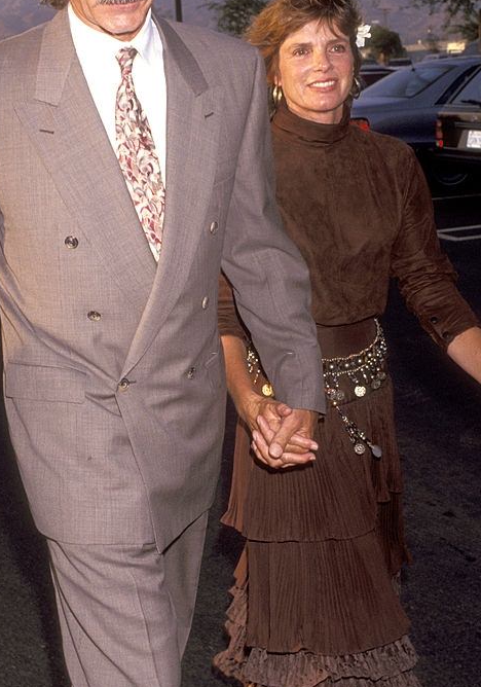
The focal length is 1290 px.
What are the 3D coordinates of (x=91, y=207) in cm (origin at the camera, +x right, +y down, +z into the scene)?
(-28, -26, 246)

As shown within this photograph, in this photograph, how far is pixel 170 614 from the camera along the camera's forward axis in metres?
2.61

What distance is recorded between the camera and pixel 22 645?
4.28 metres

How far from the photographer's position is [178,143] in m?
2.55

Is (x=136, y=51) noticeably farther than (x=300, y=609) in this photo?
No

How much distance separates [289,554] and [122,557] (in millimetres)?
777

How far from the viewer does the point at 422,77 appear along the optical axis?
1735 centimetres

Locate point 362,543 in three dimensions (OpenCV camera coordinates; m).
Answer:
(0.30, 0.49, 3.19)

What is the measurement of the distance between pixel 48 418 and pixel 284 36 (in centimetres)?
127

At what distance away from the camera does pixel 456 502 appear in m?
5.62

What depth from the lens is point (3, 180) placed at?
2.49 m

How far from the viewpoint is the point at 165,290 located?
251cm

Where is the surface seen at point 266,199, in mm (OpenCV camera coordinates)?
(57, -316, 2824)

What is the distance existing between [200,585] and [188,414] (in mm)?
2211

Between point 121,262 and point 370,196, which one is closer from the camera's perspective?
point 121,262

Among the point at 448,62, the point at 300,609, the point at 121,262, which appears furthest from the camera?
the point at 448,62

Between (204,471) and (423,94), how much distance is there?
1501 cm

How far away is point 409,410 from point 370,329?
12.6 feet

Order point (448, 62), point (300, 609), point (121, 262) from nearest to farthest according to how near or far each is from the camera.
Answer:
point (121, 262) → point (300, 609) → point (448, 62)

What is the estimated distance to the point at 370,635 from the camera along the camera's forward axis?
10.3 feet

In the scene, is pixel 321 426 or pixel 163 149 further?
pixel 321 426

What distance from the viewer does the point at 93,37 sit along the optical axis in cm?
257

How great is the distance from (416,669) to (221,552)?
1199 millimetres
